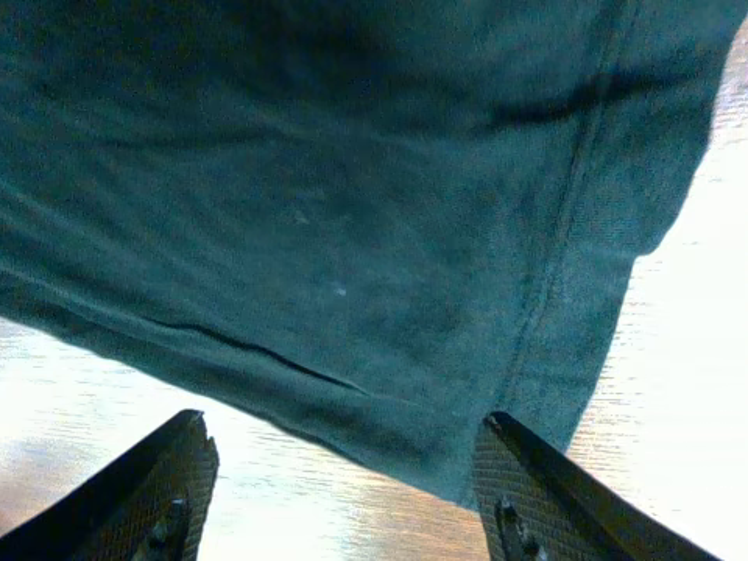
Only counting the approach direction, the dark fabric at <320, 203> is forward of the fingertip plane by 7.3 cm.
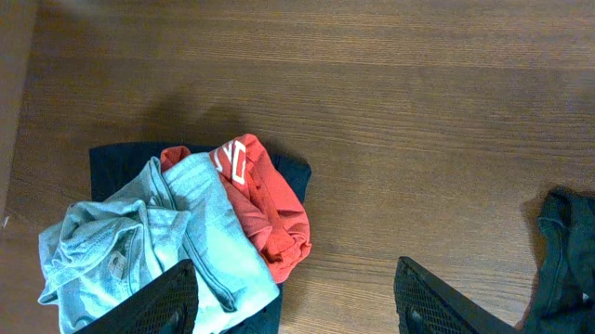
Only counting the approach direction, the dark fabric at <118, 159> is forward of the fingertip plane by 27.4 cm.
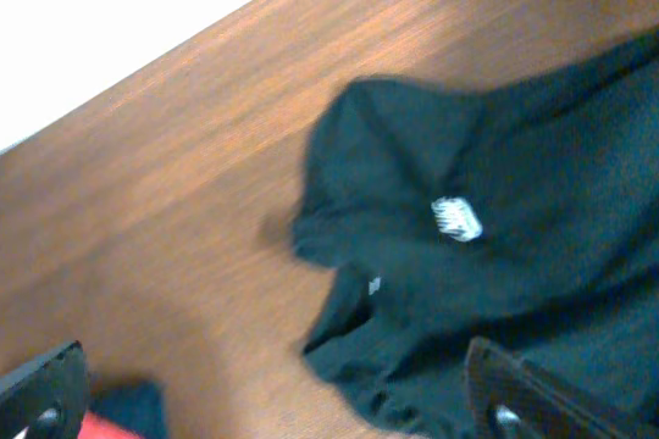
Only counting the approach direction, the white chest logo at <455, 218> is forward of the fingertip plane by 21.2 cm.
